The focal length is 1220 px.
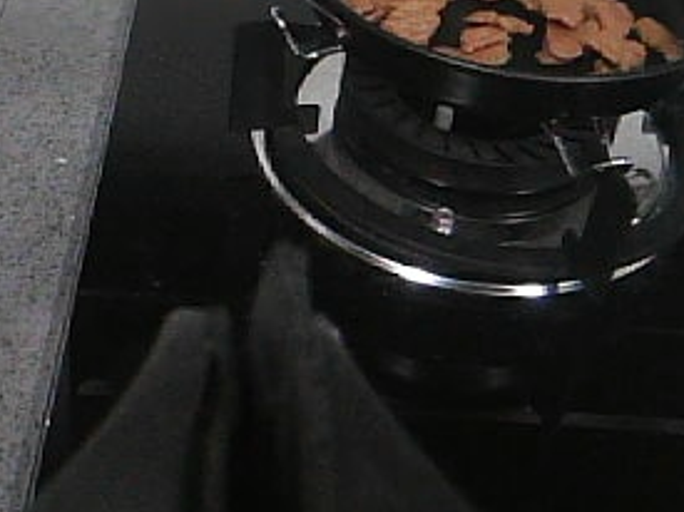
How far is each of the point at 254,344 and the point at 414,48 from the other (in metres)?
0.284

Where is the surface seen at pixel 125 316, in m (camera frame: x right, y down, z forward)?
(-0.074, 0.021, 0.416)

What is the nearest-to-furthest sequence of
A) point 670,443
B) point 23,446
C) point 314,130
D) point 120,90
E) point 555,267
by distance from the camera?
point 23,446, point 670,443, point 555,267, point 314,130, point 120,90

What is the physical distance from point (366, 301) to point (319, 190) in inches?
1.87

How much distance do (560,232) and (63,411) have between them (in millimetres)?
186

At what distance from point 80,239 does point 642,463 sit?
0.205 m

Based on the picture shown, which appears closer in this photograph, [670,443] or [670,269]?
[670,443]

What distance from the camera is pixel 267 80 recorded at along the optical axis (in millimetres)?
451

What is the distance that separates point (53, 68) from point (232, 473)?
440mm

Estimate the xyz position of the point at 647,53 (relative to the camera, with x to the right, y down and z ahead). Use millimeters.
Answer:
(111, -74, 447)

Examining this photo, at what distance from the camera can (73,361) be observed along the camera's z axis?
40.0 centimetres

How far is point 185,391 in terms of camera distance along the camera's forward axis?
0.340 feet

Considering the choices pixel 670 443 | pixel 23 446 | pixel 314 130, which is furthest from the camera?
pixel 314 130

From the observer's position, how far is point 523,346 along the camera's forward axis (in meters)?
0.426

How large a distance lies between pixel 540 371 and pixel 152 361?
0.318 metres

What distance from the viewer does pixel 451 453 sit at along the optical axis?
391 millimetres

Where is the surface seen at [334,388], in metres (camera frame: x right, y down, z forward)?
(-0.001, 0.011, 0.104)

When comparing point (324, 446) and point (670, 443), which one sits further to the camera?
point (670, 443)

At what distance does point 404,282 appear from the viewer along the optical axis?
0.440 m

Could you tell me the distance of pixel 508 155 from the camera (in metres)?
0.444

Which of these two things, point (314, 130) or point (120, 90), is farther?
point (120, 90)

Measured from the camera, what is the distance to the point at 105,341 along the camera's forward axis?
40.7 centimetres

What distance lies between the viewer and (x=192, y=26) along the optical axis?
543 mm
